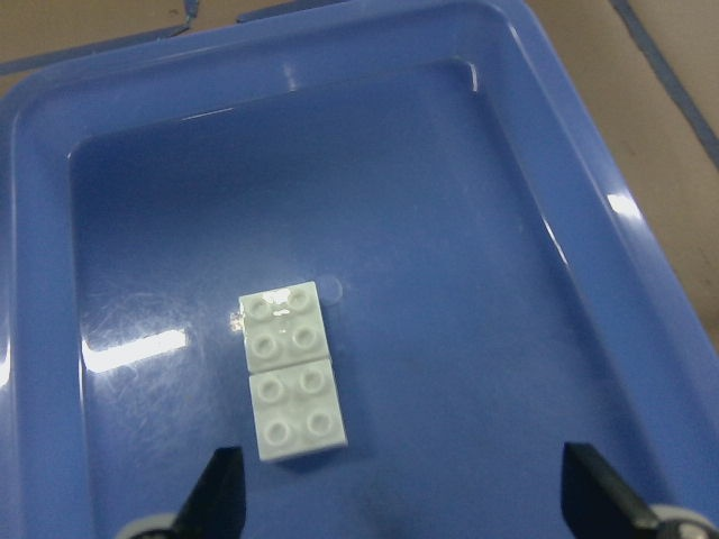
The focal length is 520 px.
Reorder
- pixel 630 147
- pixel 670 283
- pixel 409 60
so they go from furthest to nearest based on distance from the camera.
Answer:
1. pixel 409 60
2. pixel 630 147
3. pixel 670 283

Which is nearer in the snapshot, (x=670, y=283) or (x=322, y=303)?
(x=670, y=283)

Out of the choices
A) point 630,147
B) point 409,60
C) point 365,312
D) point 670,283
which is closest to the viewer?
point 670,283

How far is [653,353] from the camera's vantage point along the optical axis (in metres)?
0.20

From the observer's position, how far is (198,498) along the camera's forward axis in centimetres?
11.8

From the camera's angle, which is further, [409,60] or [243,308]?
[409,60]

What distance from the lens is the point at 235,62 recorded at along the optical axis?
261 millimetres

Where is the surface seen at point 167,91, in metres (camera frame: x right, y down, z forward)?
(-0.098, -0.090, 0.264)

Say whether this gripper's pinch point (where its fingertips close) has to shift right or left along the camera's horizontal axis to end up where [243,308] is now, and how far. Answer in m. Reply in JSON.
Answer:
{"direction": "left", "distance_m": 0.060}

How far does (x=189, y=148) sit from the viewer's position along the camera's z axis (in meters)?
0.27

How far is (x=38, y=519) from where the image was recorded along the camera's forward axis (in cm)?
18.4

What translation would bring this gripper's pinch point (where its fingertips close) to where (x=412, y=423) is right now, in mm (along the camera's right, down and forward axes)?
(9, 5, 52)

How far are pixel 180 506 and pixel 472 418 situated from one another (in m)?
0.12

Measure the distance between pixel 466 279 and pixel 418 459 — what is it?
0.265 feet

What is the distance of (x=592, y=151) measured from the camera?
22.1cm

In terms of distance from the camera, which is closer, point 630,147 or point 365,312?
point 365,312

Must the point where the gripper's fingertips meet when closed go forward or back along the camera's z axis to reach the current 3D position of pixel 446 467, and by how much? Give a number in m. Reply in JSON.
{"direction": "forward", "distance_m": 0.045}

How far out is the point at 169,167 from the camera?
0.862 ft

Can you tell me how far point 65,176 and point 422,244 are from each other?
0.594 ft

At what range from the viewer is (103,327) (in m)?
0.23

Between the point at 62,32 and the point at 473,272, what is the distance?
0.27 m

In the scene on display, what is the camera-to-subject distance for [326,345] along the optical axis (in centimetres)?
20.6

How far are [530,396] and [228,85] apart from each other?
0.21 metres

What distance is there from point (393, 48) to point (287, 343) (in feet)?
0.56

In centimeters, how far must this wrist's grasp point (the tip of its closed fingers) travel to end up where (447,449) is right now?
5.5

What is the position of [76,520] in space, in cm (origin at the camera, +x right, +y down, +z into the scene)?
(-10.8, 9.5, 19.7)

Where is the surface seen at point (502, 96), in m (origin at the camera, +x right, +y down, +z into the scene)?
(0.071, -0.087, 0.263)
